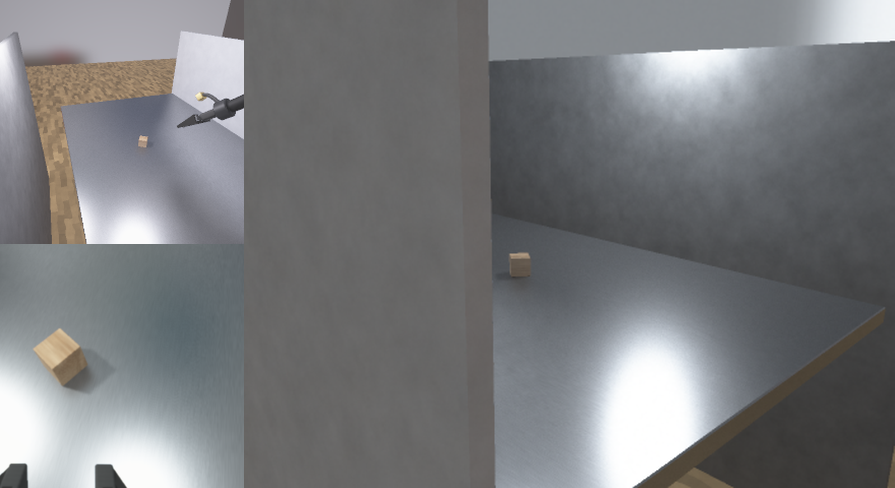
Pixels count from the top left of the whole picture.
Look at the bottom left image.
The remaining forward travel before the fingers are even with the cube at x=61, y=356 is 19.4 centimetres.
